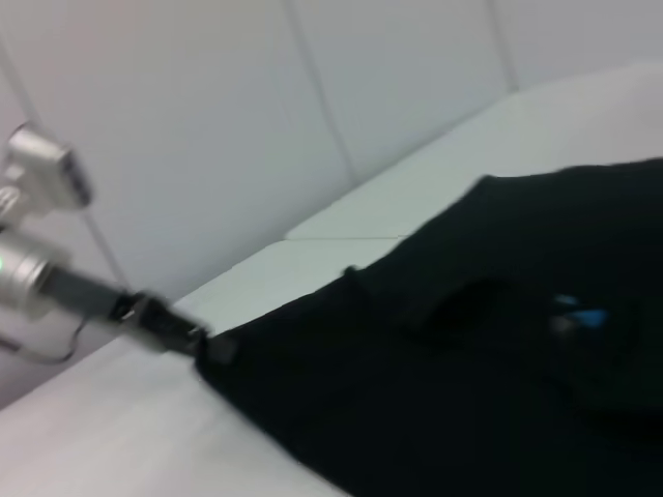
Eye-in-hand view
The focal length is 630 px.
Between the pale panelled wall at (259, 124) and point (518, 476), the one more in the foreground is point (518, 476).
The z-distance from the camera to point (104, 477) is 47.0 centimetres.
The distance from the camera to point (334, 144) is 101.9 centimetres.
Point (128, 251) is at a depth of 85.7 centimetres.
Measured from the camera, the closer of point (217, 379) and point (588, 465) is point (588, 465).
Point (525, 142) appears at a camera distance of 85.2 centimetres.
